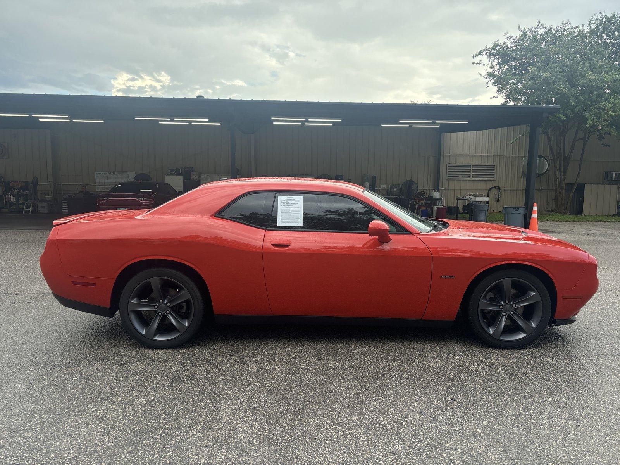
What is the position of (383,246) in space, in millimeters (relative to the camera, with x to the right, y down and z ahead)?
(600, 116, 3207)

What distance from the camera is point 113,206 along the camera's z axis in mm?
9734

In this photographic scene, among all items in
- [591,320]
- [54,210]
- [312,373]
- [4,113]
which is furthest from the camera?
[54,210]

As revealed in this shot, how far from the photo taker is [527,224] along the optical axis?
11.8 m

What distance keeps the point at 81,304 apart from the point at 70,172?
17.8 metres

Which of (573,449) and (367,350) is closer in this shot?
(573,449)

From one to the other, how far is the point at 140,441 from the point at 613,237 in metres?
13.0

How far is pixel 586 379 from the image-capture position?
283 centimetres

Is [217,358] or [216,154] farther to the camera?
[216,154]

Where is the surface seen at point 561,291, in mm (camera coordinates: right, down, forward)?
(2080, 488, 3244)

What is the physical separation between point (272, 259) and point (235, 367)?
0.88m

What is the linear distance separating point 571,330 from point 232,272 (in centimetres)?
329

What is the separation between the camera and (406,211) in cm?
381

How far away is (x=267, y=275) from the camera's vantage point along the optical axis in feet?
10.6

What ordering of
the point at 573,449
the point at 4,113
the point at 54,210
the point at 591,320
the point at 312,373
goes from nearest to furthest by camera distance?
the point at 573,449 → the point at 312,373 → the point at 591,320 → the point at 4,113 → the point at 54,210

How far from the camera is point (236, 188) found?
3.51 metres

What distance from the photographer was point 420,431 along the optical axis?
223 cm

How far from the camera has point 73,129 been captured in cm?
1797

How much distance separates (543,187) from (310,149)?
11665mm

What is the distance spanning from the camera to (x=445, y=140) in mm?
18719

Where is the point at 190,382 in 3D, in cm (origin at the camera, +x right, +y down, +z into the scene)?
(-84, 106, 276)

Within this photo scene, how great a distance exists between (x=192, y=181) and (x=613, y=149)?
67.6 feet

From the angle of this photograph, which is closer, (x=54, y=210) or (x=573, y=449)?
(x=573, y=449)
